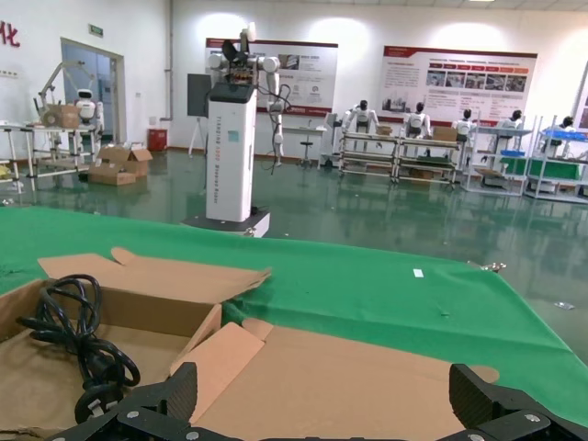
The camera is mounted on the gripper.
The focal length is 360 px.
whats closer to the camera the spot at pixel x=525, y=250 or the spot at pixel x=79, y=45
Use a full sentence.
Of the spot at pixel x=79, y=45 and the spot at pixel x=525, y=250, the one nearer the lens is the spot at pixel x=525, y=250.
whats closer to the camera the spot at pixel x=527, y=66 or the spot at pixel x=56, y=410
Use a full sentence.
Of the spot at pixel x=56, y=410 and the spot at pixel x=527, y=66, the one nearer the lens is the spot at pixel x=56, y=410.
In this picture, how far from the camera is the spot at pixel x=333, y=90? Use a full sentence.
The spot at pixel x=333, y=90 has a depth from the camera of 6.50 m.
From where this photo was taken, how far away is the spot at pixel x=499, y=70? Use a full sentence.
The camera's distance to the spot at pixel x=499, y=70 comes out to 6.08 m.
